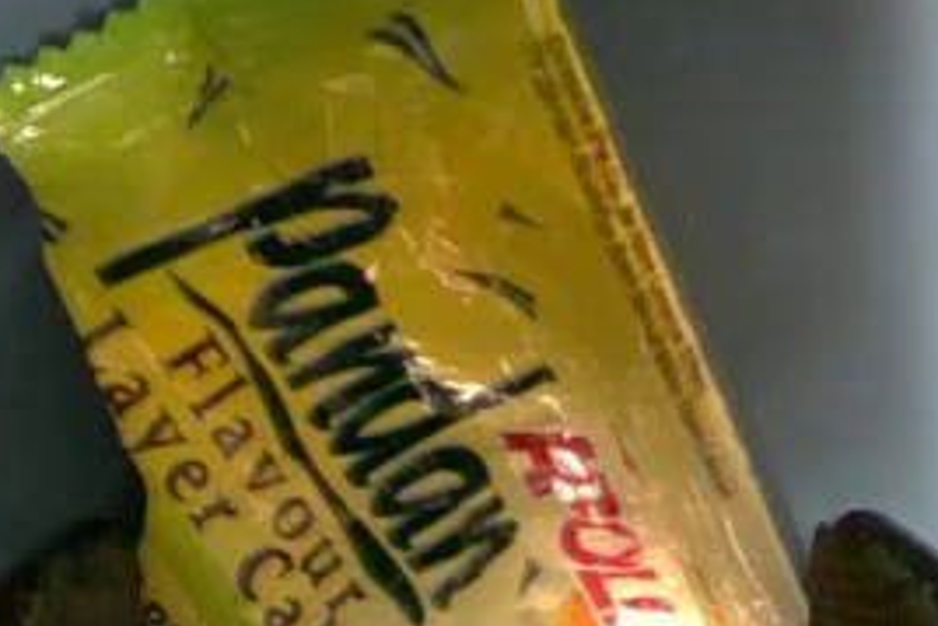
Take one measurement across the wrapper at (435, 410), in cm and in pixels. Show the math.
True size ≈ 4.3 cm
Opposite edges: (147, 526), (683, 311)
Apparent size = √((683 − 147)² + (526 − 311)²) = 578 px
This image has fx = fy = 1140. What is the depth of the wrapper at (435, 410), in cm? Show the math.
Distance = focal length × true size ÷ apparent size = 1140 × 4.3 ÷ 578 = 8.5 cm
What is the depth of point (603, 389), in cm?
8.7
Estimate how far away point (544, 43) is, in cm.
8.5
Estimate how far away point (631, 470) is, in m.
0.087
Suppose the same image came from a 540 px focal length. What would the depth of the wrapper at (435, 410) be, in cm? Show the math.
Distance = focal length × true size ÷ apparent size = 540 × 4.3 ÷ 578 = 4.0 cm
